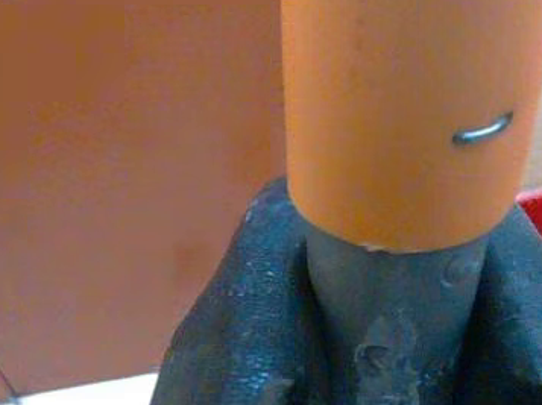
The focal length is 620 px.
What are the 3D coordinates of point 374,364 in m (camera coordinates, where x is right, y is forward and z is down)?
(0.012, 0.069, 0.018)

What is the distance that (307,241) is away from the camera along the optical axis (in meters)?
0.07

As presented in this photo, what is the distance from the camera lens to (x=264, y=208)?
0.253 feet

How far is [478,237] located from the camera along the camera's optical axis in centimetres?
6.0

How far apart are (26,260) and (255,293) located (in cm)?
94.4

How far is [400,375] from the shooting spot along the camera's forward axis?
0.07 metres

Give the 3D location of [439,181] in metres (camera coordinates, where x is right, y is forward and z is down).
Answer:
(0.015, 0.055, -0.002)

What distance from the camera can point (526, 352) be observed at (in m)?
0.06

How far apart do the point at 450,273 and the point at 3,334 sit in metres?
1.07

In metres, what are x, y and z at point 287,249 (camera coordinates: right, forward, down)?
(0.002, 0.071, 0.005)

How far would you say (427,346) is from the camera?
0.07m

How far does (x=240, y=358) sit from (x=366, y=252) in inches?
0.61

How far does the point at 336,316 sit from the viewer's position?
0.222ft

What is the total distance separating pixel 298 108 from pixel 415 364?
0.104 ft

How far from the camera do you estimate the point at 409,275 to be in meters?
0.06

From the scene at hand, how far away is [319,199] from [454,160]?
0.01 metres

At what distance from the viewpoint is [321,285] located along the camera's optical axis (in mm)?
68
